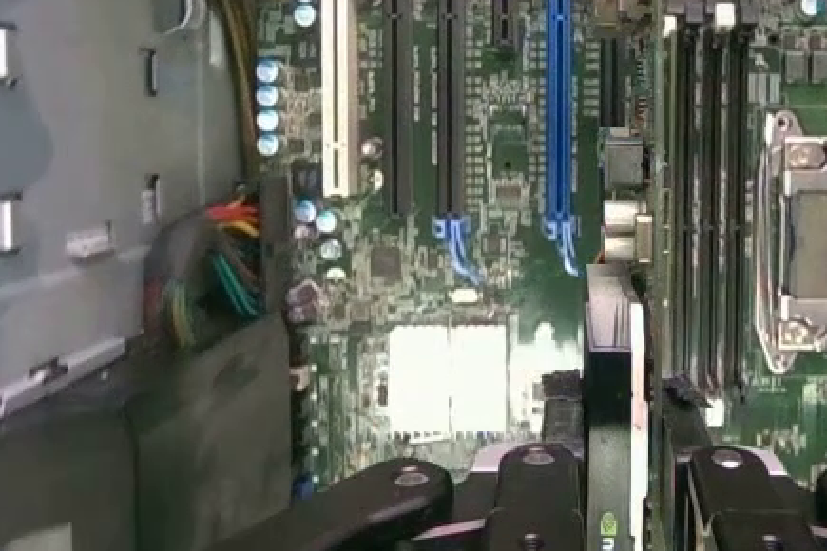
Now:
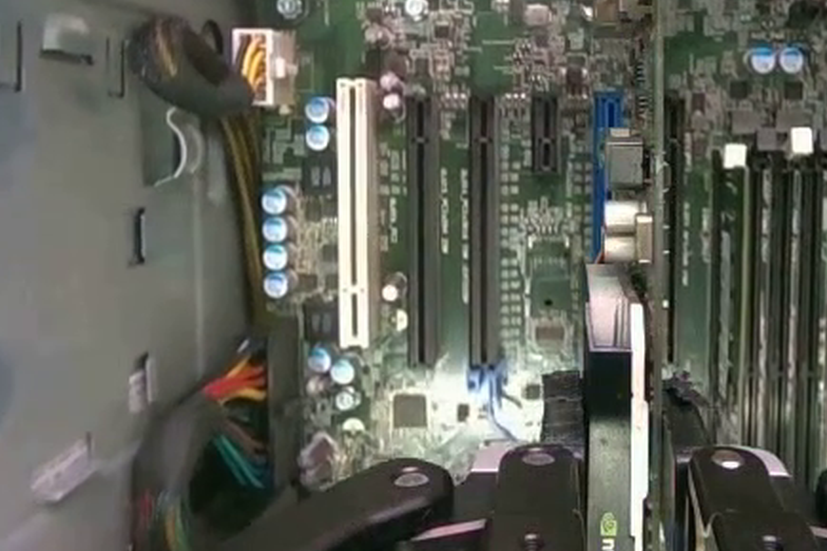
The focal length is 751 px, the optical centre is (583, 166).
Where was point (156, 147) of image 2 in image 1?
[165, 4]
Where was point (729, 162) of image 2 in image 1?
[661, 34]
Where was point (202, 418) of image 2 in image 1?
[203, 230]
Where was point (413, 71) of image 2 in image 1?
out of view
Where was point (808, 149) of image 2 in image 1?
[731, 21]
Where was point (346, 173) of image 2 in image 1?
[329, 45]
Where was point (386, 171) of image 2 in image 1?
[365, 48]
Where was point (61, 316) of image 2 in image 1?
[89, 115]
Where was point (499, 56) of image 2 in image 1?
out of view
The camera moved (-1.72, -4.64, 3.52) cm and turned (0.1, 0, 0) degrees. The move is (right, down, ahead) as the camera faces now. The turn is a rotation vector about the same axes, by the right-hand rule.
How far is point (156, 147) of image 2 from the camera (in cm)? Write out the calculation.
Same point in image 1: (165, 4)
Lens distortion: small
With the camera's turn undone = (165, 4) rotated by (-0.1, 0, 0) degrees = (165, 5)
Shift in y = 5 - 147 = -142 px
Pixels from centre = 5 - 166 = -161 px
Depth = (focal length × move down - pixels from centre × move ahead) / shift = (751 × (-4.64) - (-161) × 3.52) / (-142) = (-3484.64 - (-566.72)) / (-142) = -2917.92 / (-142) = 20.5 cm
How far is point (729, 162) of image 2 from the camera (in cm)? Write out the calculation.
Same point in image 1: (661, 34)
Lens distortion: small
With the camera's turn undone = (661, 34) rotated by (-0.1, 0, 0) degrees = (661, 35)
Shift in y = 35 - 162 = -127 px
Pixels from centre = 35 - 166 = -131 px
Depth = (focal length × move down - pixels from centre × move ahead) / shift = (751 × (-4.64) - (-131) × 3.52) / (-127) = (-3484.64 - (-461.12)) / (-127) = -3023.52 / (-127) = 23.8 cm
